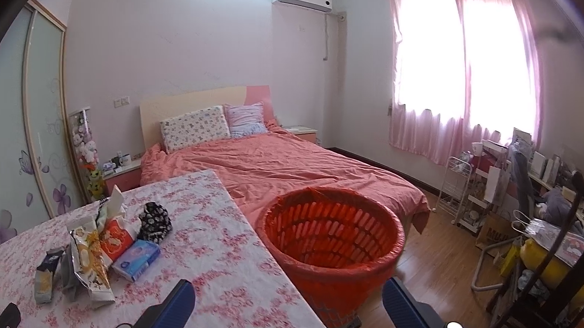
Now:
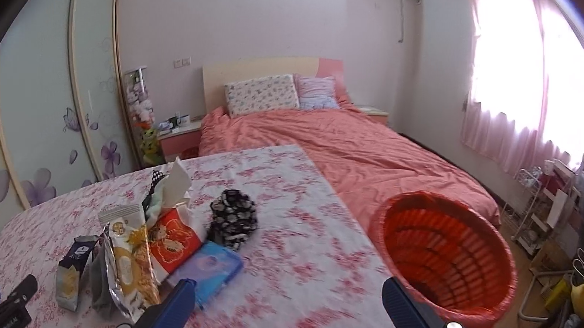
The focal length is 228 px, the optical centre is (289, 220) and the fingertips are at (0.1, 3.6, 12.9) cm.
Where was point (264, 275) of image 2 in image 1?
[174, 256]
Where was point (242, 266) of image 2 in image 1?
[159, 252]
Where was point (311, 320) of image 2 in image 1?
[201, 278]
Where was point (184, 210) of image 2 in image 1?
[121, 220]
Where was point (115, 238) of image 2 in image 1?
[77, 239]
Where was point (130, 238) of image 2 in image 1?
[87, 238]
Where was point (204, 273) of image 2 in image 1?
[134, 257]
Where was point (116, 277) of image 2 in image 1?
[79, 263]
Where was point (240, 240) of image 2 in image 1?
[158, 236]
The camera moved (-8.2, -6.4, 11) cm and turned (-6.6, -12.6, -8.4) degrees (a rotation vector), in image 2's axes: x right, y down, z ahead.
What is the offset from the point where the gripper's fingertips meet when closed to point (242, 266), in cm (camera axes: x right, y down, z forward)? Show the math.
In image 1: (159, 252)
Lens distortion: significant, but it mostly cancels in the depth
Without the rotation = (159, 252) rotated by (6.6, 12.6, 8.4) degrees = (218, 210)
Parallax in y = 210 − 266 = -56 px
Pixels from centre = 210 − 220 = -10 px
Depth = (focal length × move down − pixels from centre × move ahead) / parallax = (228 × (-6.4) − (-10) × 11) / (-56) = (-1459.2 − (-110)) / (-56) = -1349.2 / (-56) = 24.1 cm
Right of the camera ≈ -5.1 cm
Down from the camera ≈ 5.1 cm
Offset = (right, down, depth) − fingertips = (-5.1, 5.1, 24.1) − (0.1, 3.6, 12.9) = (-5.2, 1.5, 11.2) cm
Between the fingers? no
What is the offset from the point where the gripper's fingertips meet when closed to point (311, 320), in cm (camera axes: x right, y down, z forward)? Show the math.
In image 1: (201, 278)
Lens distortion: small
Without the rotation = (201, 278) rotated by (6.6, 12.6, 8.4) degrees = (251, 239)
Parallax in y = 239 − 320 = -81 px
Pixels from centre = 239 − 220 = 19 px
Depth = (focal length × move down − pixels from centre × move ahead) / parallax = (228 × (-6.4) − 19 × 11) / (-81) = (-1459.2 − 209) / (-81) = -1668.2 / (-81) = 20.6 cm
Right of the camera ≈ 2.1 cm
Down from the camera ≈ 9.8 cm
Offset = (right, down, depth) − fingertips = (2.1, 9.8, 20.6) − (0.1, 3.6, 12.9) = (2.0, 6.2, 7.7) cm
Between the fingers? no
